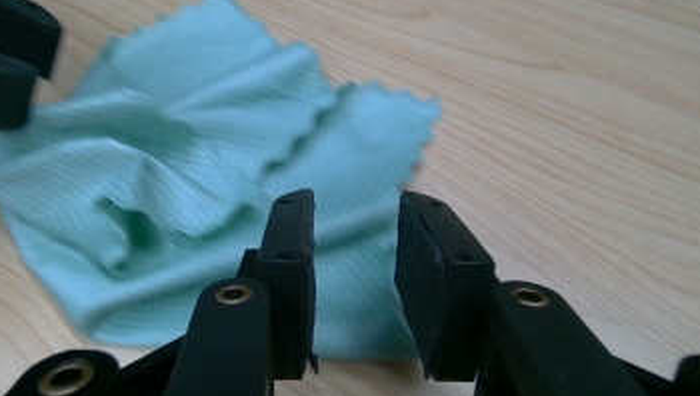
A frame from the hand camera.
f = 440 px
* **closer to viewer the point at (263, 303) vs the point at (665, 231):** the point at (263, 303)
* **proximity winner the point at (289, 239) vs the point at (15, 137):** the point at (289, 239)
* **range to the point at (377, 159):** 7 inches
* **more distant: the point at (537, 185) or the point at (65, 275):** the point at (537, 185)
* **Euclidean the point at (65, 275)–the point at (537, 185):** 7 inches
